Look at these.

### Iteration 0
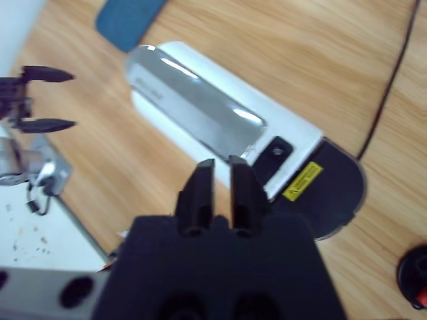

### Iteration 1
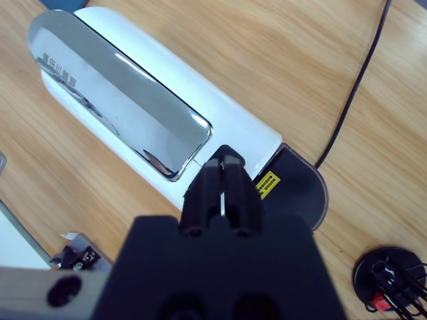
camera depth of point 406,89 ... 0.291 meters
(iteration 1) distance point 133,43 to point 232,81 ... 0.218 meters
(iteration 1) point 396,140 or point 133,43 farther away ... point 396,140
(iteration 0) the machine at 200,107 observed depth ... 0.186 meters
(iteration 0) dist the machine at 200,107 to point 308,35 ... 0.310 meters
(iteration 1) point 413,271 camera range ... 0.294 meters
